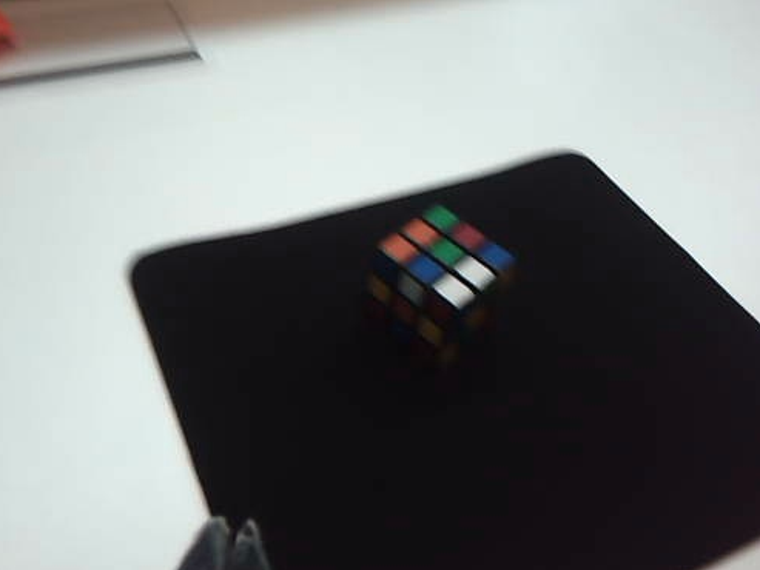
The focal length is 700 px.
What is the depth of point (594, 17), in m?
0.70
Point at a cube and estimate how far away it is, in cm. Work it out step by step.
Location: (435, 281)
Opposite edges: (395, 338), (472, 225)
Size in pixels = sqrt((472 - 395)^2 + (338 - 225)^2) = 137 px
Real size: about 7.9 cm
Depth = focal length * real size / size in pixels = 700 * 7.9 / 137 = 40.4 cm
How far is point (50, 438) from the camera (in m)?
0.36
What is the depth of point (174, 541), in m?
0.34
